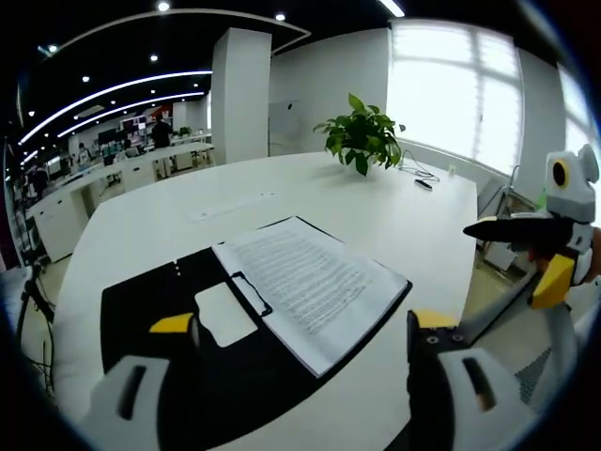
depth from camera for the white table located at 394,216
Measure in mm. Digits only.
521
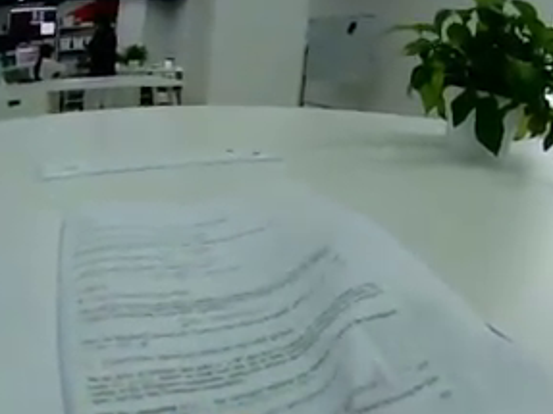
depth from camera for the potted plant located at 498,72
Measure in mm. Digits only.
605
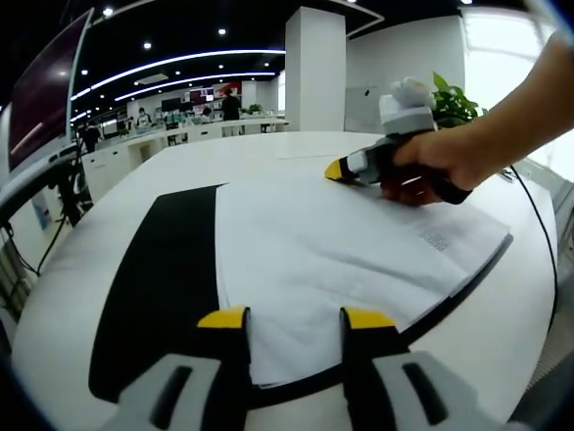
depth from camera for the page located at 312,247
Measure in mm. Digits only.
177
